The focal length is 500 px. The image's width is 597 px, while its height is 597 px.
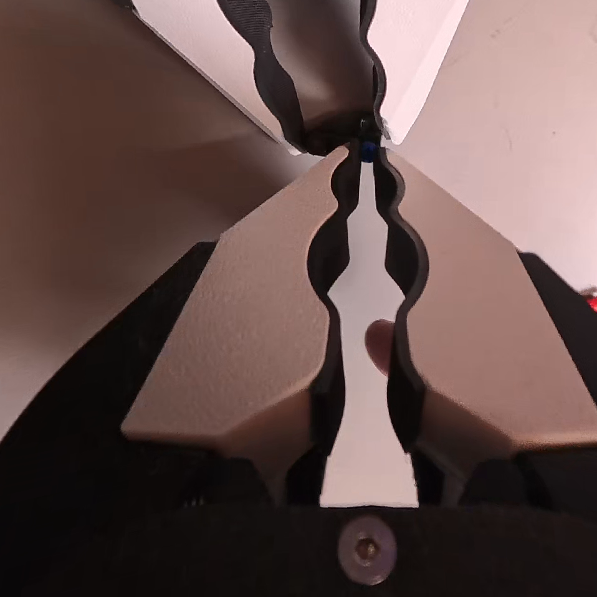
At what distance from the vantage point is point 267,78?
4.74 inches

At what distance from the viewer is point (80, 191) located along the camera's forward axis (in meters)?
0.180

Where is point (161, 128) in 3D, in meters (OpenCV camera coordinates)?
(-0.044, -0.057, 0.164)

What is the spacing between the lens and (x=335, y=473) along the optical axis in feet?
0.702

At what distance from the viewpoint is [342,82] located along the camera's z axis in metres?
0.146

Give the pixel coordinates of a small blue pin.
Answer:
(366, 151)

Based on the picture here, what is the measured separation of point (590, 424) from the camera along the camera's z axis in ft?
0.213

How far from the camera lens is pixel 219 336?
0.082m

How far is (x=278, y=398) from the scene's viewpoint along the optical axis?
73 millimetres

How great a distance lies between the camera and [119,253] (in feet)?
0.616

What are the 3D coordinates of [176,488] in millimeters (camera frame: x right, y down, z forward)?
(-13, 21, 66)

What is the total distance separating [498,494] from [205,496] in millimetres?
34
